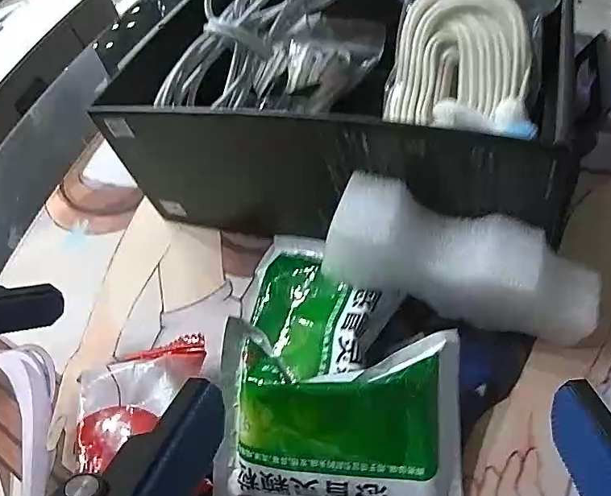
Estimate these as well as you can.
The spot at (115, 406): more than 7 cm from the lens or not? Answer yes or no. yes
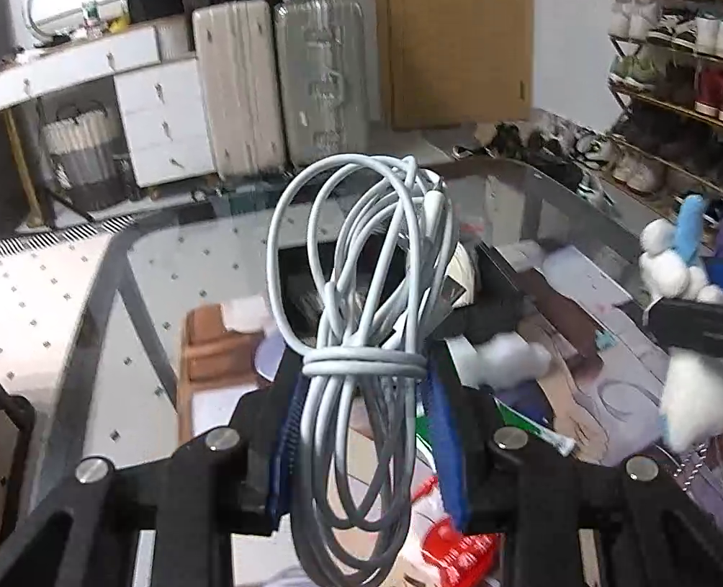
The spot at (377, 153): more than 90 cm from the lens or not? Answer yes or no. yes
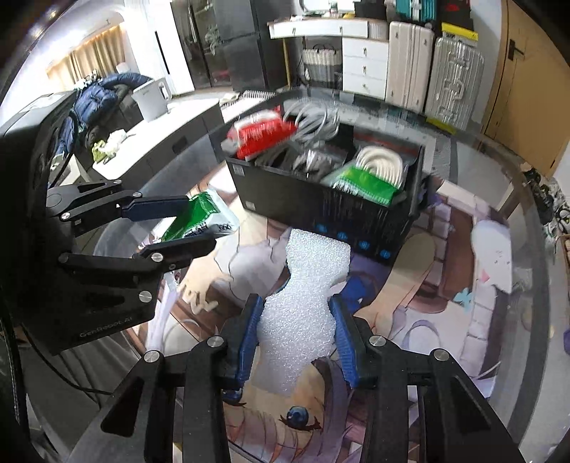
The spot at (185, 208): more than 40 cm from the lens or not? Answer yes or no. no
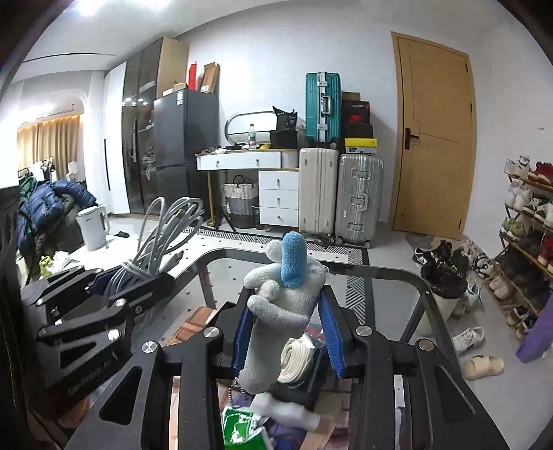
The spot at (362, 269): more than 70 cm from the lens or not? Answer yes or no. no
